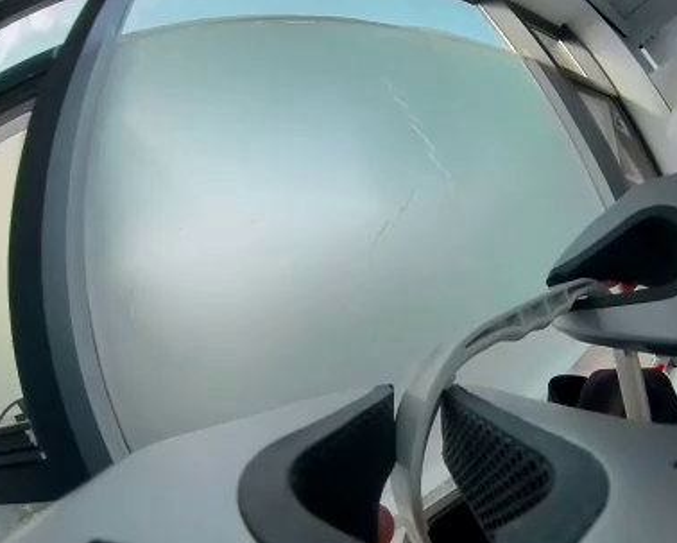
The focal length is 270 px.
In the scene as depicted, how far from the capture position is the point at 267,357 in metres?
0.456

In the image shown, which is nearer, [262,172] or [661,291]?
[661,291]

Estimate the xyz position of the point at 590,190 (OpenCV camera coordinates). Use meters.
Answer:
(0.984, -0.322, 0.750)

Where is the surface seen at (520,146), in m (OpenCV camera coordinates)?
(0.581, -0.420, 0.701)

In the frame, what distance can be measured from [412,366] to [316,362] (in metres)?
0.179

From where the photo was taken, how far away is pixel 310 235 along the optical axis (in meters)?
0.513

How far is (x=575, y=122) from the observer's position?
77.2cm

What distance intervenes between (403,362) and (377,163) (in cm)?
42.5

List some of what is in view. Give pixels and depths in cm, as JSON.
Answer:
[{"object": "container", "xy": [468, 350], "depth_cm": 9.7}]

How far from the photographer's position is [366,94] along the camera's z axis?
2.029 ft

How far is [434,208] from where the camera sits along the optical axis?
0.575 metres

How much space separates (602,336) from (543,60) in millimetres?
1457

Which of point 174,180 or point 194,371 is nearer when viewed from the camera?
point 194,371

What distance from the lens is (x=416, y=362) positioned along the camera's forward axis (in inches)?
19.30

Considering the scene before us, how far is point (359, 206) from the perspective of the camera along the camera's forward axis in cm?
54.3

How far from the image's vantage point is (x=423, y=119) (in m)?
0.635

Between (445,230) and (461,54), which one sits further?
(461,54)

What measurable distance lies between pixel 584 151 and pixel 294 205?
1.192 m
